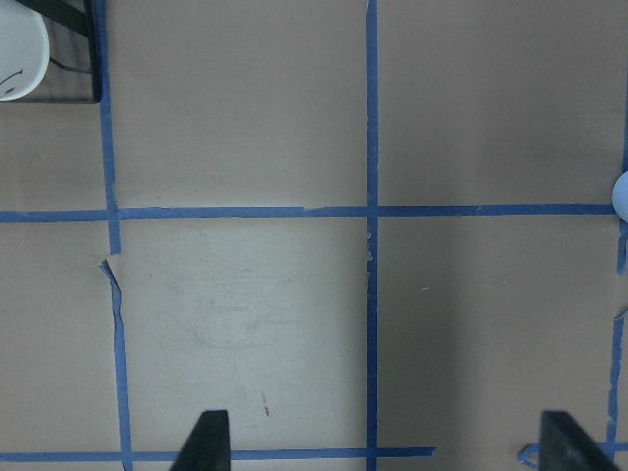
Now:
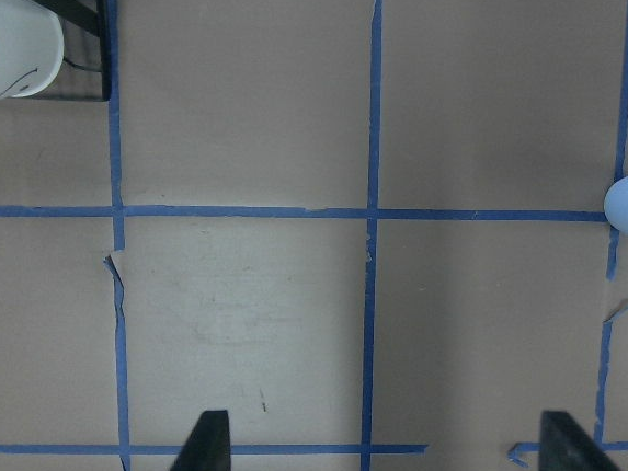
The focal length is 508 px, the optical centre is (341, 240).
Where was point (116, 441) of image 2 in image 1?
[118, 448]
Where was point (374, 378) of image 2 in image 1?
[378, 380]
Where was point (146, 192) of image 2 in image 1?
[141, 194]
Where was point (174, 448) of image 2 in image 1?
[175, 453]
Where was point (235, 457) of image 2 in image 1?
[237, 461]
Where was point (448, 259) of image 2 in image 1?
[452, 256]
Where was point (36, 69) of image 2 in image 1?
[20, 71]
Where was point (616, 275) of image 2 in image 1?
[626, 269]
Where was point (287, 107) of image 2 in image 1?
[282, 104]
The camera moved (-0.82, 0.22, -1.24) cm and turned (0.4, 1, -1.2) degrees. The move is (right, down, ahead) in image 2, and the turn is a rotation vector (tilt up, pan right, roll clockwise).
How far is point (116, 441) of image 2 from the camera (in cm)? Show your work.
Same point in image 1: (118, 448)
Lens distortion: small
Without the rotation = (118, 448) rotated by (-0.4, -1, 1.2) degrees = (102, 449)
Disparity in x = 102 - 116 = -14 px
Pixels from centre = 102 - 341 = -239 px
Depth = (focal length * move right - pixels from centre * move ahead) / disparity = (508 * (-0.82) - (-239) * (-1.24)) / (-14) = (-416.56 - 296.36) / (-14) = -712.92 / (-14) = 50.9 cm
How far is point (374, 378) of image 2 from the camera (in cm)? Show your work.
Same point in image 1: (378, 380)
Lens distortion: small
Without the rotation = (378, 380) rotated by (-0.4, -1, 1.2) degrees = (366, 384)
Disparity in x = 366 - 374 = -8 px, too small to triangulate
Depth by eye ~ 50.8 cm
